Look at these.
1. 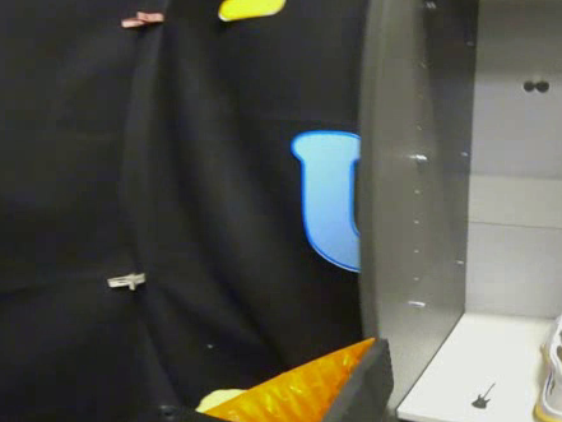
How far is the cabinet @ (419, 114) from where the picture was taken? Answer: 356 millimetres
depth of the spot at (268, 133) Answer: 822 millimetres
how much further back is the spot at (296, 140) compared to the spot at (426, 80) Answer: 431 millimetres
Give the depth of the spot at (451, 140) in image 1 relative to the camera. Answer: 433 millimetres
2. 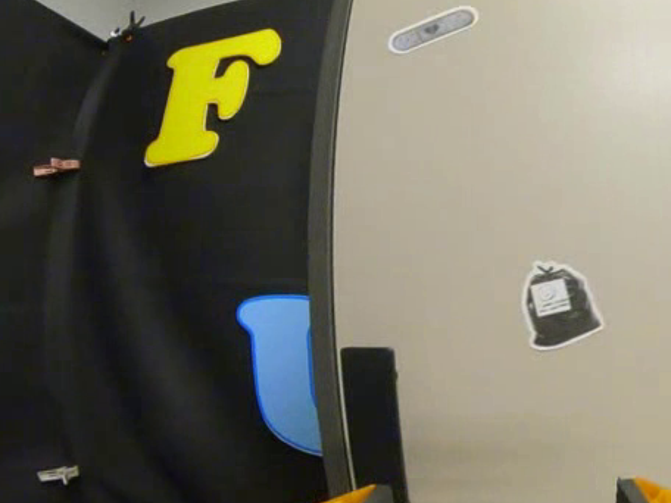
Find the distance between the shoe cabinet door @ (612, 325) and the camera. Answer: 229 millimetres
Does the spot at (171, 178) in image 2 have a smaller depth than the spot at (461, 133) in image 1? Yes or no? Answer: no
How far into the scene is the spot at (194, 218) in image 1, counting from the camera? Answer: 940 millimetres
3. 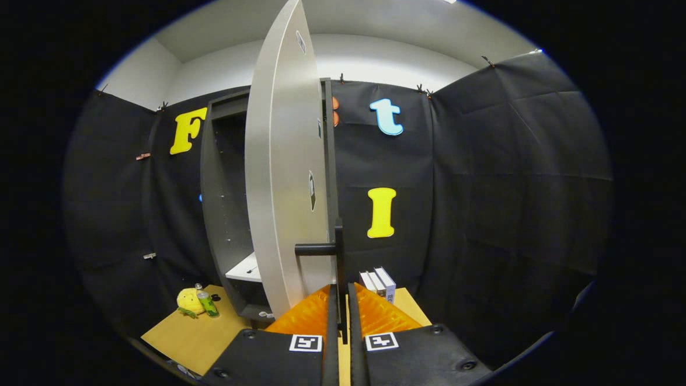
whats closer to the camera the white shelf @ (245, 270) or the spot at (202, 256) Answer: the white shelf @ (245, 270)
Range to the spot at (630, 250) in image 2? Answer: 229 millimetres
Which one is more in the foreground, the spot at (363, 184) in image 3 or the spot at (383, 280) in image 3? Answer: the spot at (383, 280) in image 3
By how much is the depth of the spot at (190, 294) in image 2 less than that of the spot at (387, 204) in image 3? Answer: 154 millimetres
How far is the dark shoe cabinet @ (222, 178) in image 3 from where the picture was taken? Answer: 520 millimetres
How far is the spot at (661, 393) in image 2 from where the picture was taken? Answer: 211 millimetres
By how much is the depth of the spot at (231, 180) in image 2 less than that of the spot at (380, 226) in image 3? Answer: 146 millimetres
